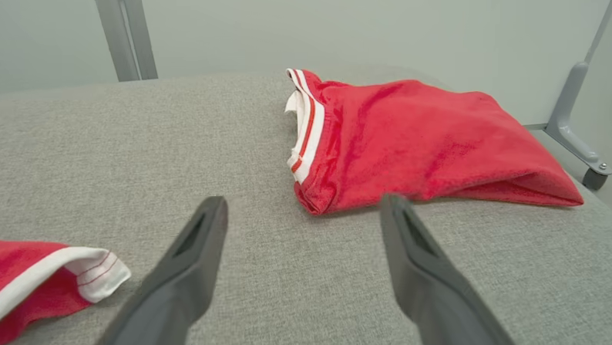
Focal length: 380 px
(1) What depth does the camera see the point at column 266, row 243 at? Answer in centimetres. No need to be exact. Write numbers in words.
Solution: Twenty-three centimetres
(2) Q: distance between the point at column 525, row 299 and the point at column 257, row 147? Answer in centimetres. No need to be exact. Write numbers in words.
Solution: Twenty-one centimetres
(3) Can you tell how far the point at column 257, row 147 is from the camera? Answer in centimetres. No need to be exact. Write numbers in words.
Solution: Thirty-one centimetres
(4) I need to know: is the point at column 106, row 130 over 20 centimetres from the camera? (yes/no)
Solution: Yes
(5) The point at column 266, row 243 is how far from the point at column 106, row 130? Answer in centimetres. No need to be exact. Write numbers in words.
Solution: Nineteen centimetres
